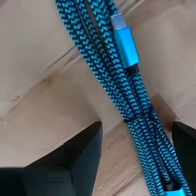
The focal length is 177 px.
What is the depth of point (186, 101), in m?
0.105
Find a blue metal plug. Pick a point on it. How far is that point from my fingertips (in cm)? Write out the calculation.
Where the fingertips would meet: pixel (140, 128), depth ~ 10.9 cm
Blue metal plug: pixel (125, 46), depth ~ 8.3 cm
Ahead = object depth - fingertip depth = 8.3 - 10.9 = -2.6 cm
Right of the fingertips ~ -1.0 cm
Down from the fingertips ~ -4.3 cm
Distance = sqrt(ahead**2 + right**2 + down**2) = sqrt((-2.6)**2 + (-1.0)**2 + (-4.3)**2) = 5.1 cm
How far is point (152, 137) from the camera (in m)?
0.101
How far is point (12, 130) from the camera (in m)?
0.103
